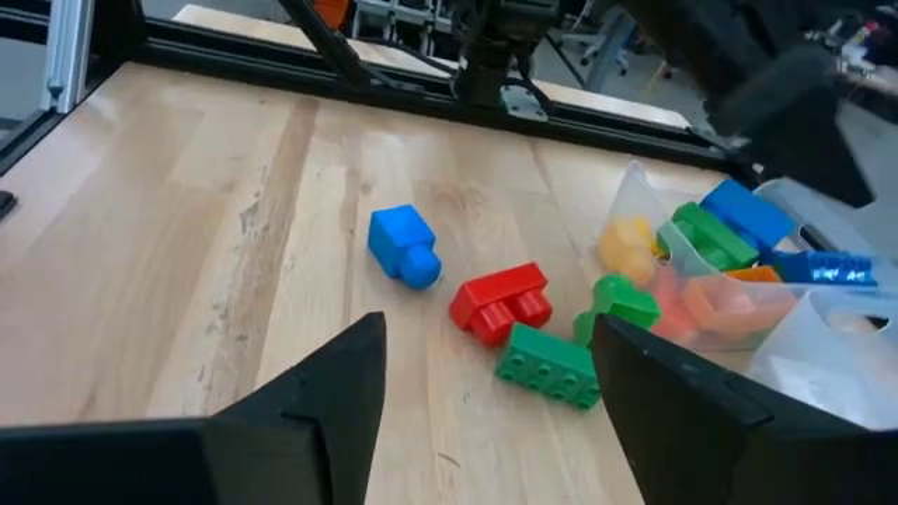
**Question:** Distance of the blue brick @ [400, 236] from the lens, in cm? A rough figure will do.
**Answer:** Approximately 30 centimetres.

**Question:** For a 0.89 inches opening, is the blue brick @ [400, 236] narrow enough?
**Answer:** no

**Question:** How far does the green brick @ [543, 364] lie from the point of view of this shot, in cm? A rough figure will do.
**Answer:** Its depth is about 26 centimetres.

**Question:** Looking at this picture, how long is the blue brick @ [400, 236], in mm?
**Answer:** Roughly 63 millimetres at its longest.

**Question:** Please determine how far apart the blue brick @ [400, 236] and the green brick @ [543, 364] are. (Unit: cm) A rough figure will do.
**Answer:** About 12 centimetres apart.

